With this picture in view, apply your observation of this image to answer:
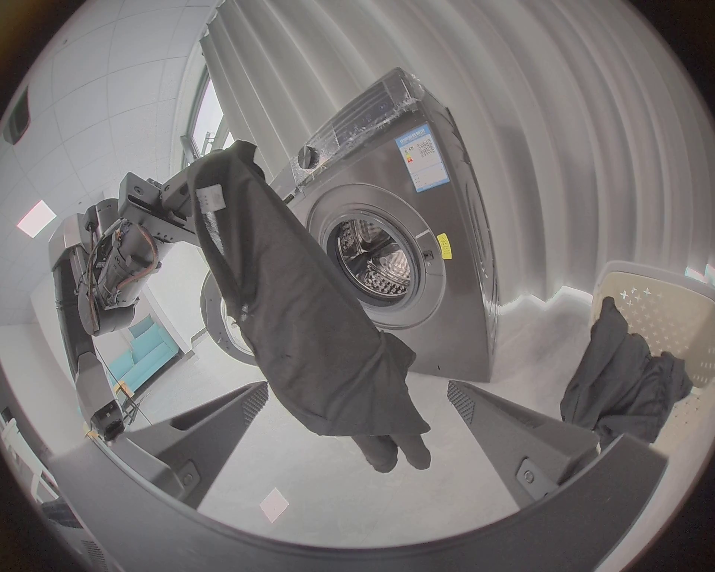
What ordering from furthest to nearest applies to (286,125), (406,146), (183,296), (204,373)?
(183,296) → (204,373) → (286,125) → (406,146)

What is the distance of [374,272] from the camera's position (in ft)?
2.58

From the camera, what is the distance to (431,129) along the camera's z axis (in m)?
0.26

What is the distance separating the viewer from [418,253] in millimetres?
424

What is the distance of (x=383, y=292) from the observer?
0.68 meters

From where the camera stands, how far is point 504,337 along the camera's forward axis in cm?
62.1

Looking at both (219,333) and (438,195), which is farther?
(219,333)

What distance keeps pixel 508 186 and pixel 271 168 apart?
1.25 metres

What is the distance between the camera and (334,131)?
1.160 ft

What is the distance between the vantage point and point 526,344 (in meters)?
0.54

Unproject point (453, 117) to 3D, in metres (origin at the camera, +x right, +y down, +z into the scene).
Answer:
(0.313, -0.559, 0.471)

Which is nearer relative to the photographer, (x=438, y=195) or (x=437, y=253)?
(x=438, y=195)

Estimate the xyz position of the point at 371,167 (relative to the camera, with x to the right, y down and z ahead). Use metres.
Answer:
(0.028, -0.247, 0.363)

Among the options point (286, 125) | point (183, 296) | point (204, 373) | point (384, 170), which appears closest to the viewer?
point (384, 170)

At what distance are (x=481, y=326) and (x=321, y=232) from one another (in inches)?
20.09

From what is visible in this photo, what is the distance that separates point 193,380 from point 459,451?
8.215 feet

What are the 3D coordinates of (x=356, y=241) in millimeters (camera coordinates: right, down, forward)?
(-7, -210, 904)

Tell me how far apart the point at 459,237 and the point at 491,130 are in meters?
0.56

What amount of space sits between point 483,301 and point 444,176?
27.9 centimetres

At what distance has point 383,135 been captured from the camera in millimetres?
309

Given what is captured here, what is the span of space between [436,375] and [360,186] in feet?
2.10

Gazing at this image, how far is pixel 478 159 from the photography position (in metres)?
0.52

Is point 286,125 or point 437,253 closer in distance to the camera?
point 437,253
